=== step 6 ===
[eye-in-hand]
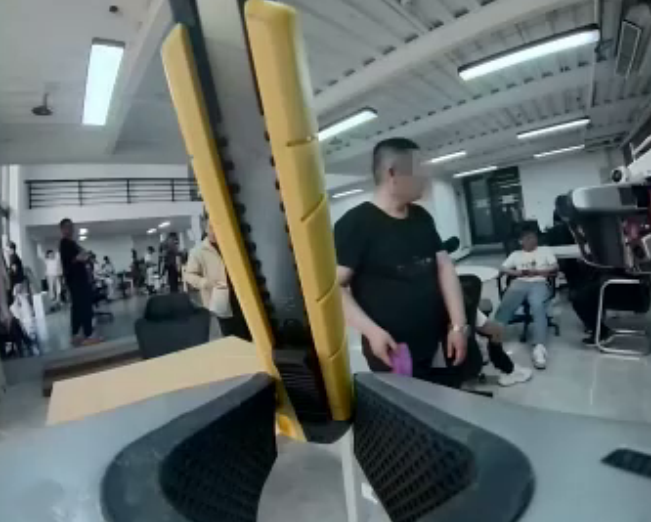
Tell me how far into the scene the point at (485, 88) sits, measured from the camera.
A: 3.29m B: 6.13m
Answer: A
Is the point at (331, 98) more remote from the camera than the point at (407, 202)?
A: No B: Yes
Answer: B
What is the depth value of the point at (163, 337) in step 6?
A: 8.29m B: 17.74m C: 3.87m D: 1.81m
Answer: D
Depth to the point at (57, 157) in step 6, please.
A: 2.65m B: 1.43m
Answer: A
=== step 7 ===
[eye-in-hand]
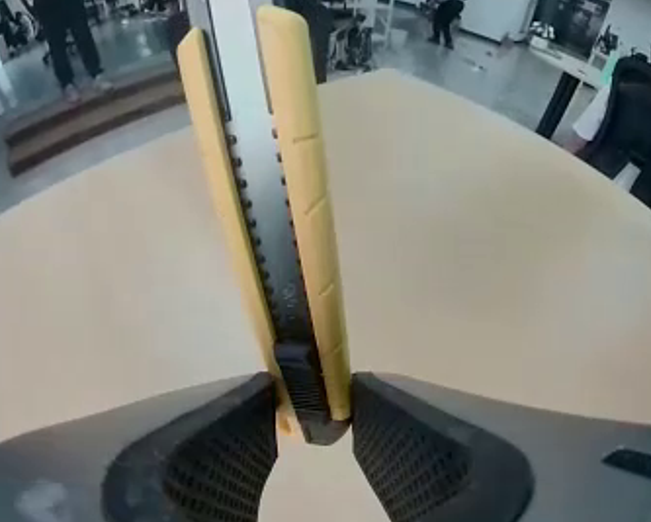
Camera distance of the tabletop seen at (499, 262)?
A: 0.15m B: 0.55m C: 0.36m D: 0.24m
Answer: C
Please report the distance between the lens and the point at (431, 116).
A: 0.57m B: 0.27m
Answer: A
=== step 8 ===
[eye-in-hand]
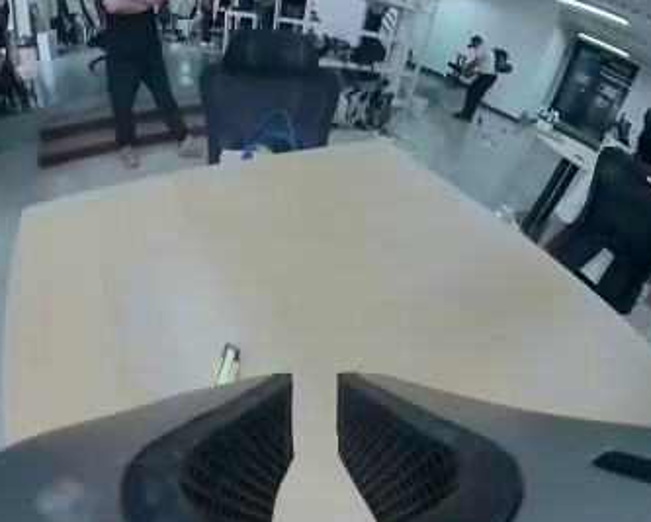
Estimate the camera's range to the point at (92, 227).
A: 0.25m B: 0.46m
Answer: B
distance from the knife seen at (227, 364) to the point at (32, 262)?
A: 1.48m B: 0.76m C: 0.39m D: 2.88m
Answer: C
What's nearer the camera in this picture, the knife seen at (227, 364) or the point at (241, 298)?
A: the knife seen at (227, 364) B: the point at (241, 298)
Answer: A
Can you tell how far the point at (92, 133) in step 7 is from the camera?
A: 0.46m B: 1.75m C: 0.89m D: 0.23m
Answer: B
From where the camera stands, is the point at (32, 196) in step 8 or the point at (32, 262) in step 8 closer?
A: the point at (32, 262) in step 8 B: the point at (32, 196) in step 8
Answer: A
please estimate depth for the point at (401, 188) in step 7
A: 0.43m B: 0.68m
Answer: A
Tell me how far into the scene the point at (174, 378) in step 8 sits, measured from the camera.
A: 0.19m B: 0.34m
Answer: B
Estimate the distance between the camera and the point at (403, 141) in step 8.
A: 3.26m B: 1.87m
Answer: A
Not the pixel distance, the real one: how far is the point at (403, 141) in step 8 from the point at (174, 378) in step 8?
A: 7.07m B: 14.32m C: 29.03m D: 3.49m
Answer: D
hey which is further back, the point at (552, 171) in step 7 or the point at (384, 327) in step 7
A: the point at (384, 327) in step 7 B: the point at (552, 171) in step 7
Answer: B
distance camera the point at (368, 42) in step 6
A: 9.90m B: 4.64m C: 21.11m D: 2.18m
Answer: D
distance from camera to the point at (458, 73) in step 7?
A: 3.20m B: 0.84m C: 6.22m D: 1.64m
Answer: A
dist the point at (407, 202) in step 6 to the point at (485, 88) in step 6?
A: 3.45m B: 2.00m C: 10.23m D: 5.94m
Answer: A
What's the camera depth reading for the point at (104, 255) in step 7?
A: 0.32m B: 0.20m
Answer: A
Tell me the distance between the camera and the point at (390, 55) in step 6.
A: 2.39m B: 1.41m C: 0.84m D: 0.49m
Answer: A
